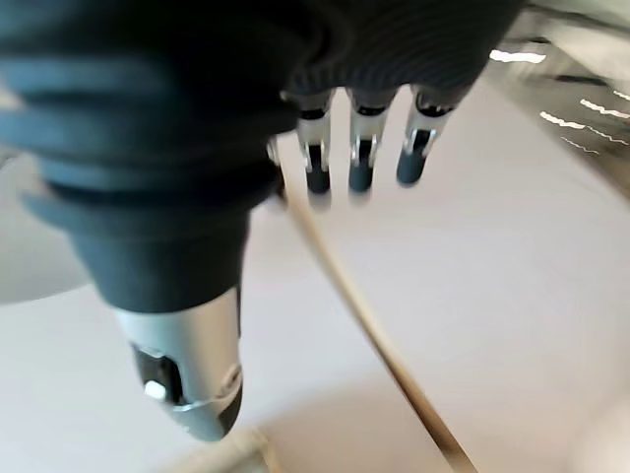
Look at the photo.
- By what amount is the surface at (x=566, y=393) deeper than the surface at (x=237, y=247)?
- Roughly 56.6 cm farther from the camera.
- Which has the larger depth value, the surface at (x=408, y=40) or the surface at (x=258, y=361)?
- I'd go with the surface at (x=258, y=361).
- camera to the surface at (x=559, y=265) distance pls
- I'd say 86.8 cm.
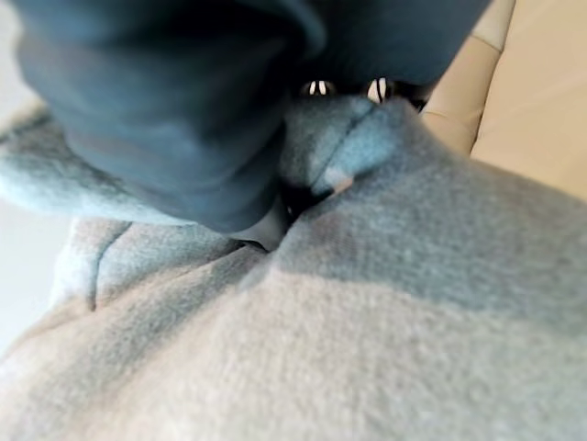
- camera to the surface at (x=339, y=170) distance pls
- I'd say 8.3 cm.
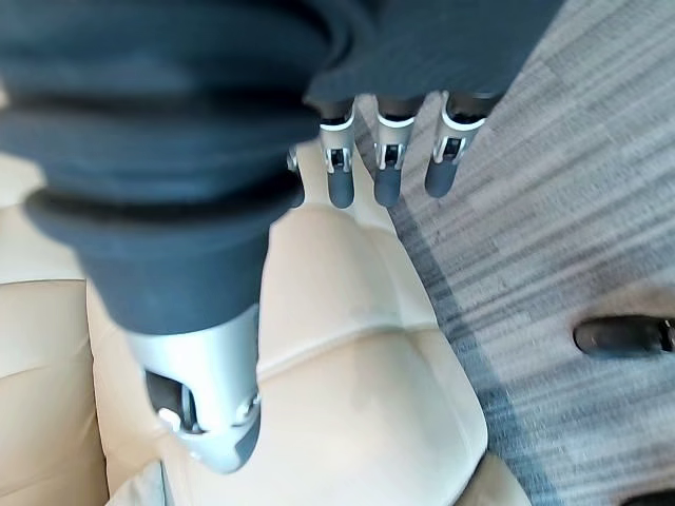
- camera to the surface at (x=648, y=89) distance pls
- I'd say 51.5 cm.
